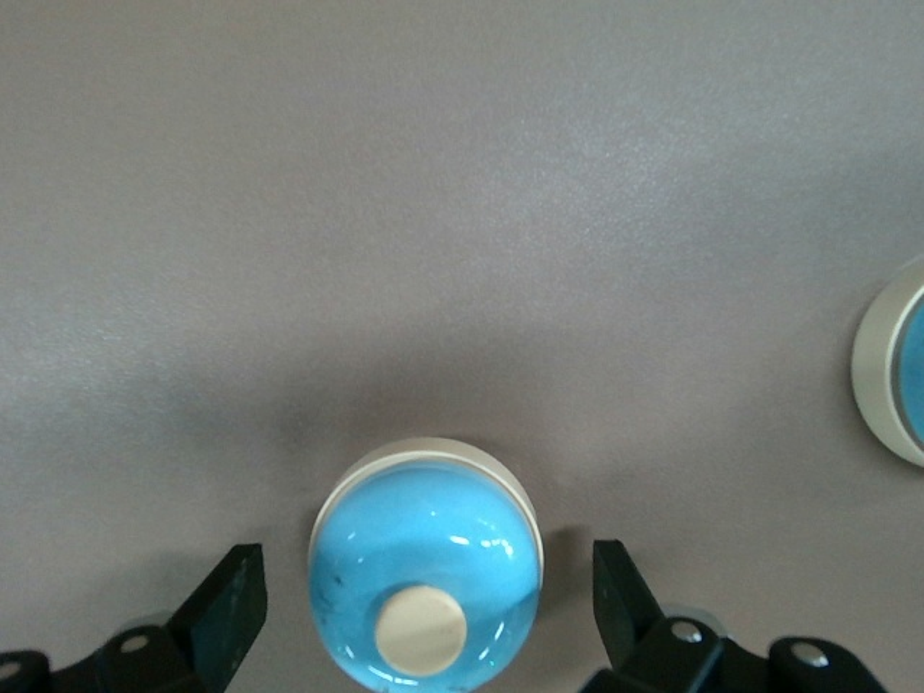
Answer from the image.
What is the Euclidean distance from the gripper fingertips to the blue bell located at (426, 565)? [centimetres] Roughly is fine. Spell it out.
five centimetres

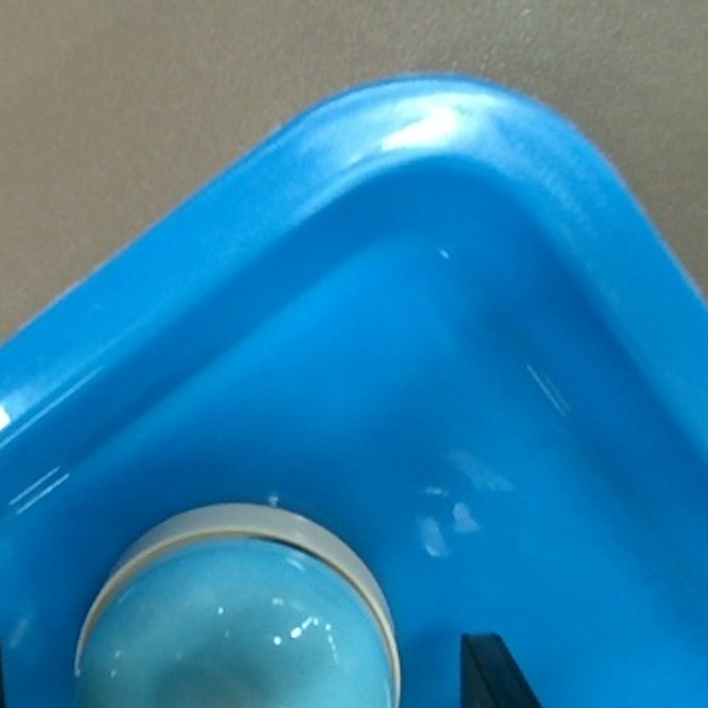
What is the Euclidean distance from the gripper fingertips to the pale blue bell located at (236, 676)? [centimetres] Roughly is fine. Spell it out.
four centimetres

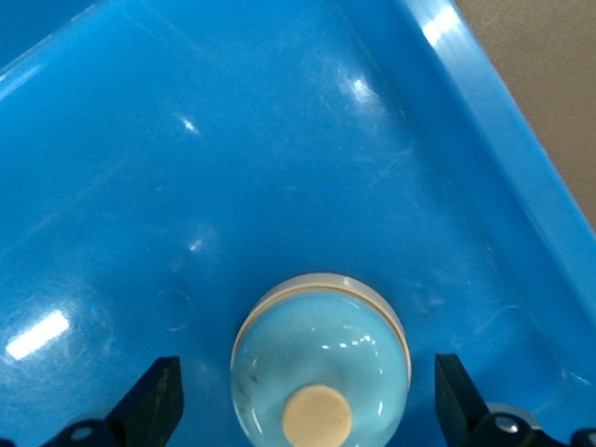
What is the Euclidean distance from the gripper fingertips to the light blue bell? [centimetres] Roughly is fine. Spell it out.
four centimetres

